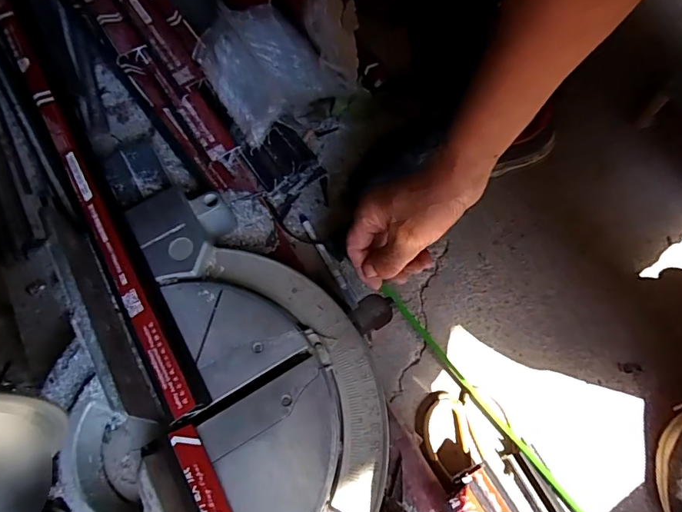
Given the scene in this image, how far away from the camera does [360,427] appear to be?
413 millimetres

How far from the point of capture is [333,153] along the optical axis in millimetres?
651

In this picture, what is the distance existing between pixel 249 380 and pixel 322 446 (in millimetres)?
88

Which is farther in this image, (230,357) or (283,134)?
(283,134)

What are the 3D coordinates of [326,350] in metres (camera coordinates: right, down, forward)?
(-0.014, 0.091, 0.437)

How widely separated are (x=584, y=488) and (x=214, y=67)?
0.631 metres

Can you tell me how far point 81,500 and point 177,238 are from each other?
0.812ft

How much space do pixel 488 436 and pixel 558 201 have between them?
0.312 metres

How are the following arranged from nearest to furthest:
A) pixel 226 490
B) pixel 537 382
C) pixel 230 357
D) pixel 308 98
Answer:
pixel 226 490 → pixel 230 357 → pixel 537 382 → pixel 308 98

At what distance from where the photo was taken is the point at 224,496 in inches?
14.64

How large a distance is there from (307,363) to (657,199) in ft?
1.657

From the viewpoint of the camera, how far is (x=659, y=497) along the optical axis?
1.489 ft

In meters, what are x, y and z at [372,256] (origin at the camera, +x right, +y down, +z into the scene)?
(0.030, 0.001, 0.437)

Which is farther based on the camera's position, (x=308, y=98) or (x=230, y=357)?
(x=308, y=98)

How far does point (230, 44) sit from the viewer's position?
54.1cm

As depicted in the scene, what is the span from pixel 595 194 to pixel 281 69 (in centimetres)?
43.0

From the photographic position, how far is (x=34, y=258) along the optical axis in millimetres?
564

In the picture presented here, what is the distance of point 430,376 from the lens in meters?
0.518

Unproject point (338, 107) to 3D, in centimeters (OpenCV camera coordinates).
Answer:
(-0.4, -21.7, 66.9)

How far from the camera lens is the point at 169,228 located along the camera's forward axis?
0.484 m

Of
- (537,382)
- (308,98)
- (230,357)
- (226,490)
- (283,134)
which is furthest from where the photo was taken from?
(283,134)

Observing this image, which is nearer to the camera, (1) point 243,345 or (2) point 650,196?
(1) point 243,345

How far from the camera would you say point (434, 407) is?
49.5cm
